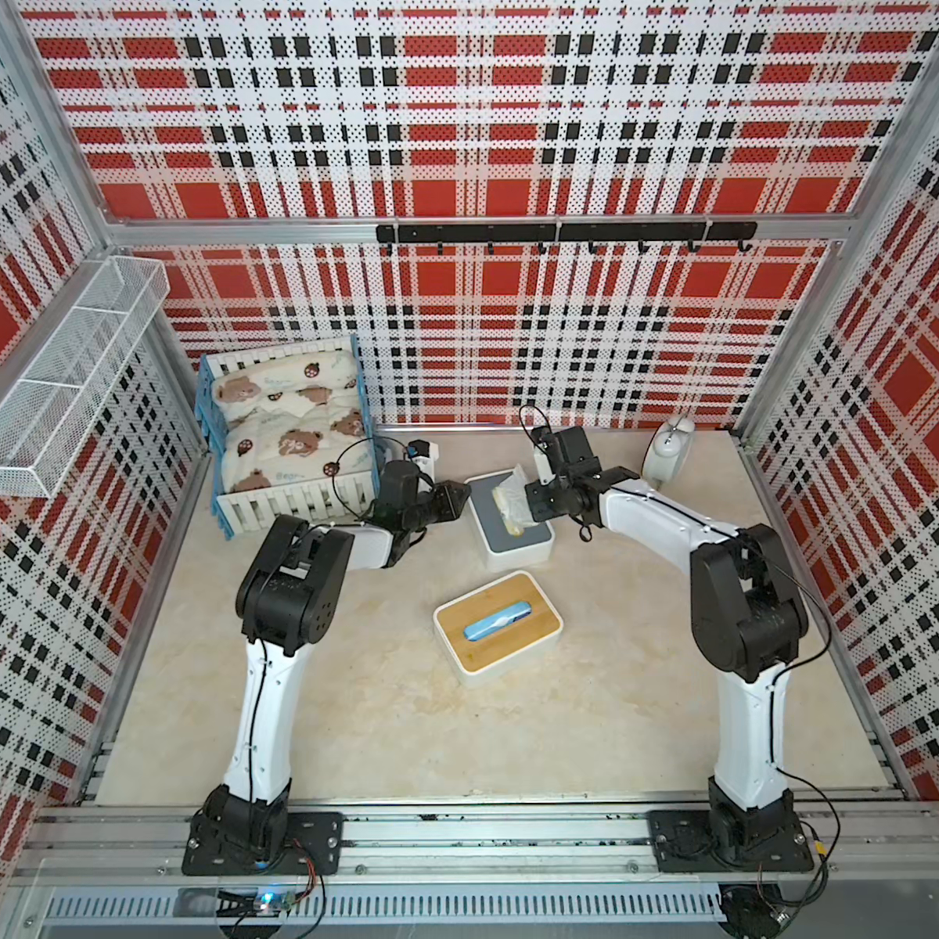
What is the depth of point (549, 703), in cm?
87.8
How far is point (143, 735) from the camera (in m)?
0.844
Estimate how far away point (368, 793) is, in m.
0.794
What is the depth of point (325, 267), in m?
0.995
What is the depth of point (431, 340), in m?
1.138
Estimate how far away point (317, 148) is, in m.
0.834
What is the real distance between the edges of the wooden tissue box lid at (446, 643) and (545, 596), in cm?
17.6
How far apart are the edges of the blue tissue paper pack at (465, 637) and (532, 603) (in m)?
0.121
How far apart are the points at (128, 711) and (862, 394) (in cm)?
125.9
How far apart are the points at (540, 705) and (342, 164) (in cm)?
86.8
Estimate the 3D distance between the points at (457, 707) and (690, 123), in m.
0.919
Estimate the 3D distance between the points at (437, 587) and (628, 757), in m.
0.393
